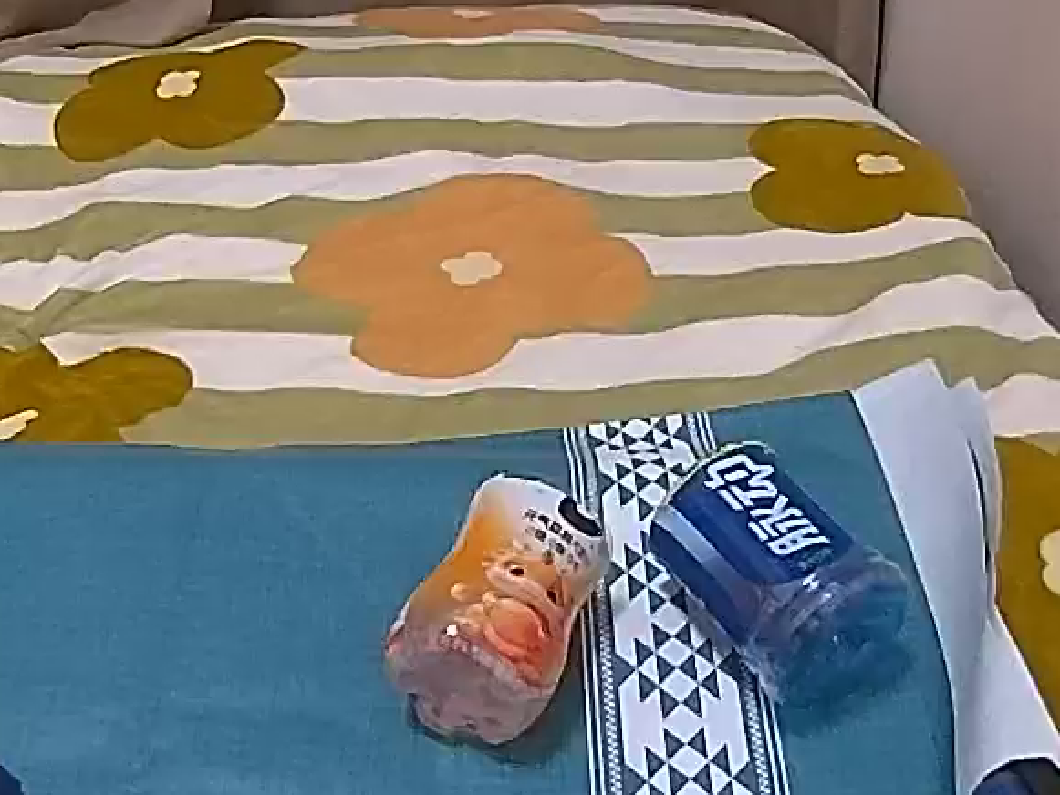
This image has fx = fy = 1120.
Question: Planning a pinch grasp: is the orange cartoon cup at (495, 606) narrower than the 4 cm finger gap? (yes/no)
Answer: No

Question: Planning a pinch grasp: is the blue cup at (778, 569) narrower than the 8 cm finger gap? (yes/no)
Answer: Yes

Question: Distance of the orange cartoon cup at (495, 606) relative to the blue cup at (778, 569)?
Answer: 10.0 cm

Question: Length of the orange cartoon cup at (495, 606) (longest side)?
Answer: 9.7 cm

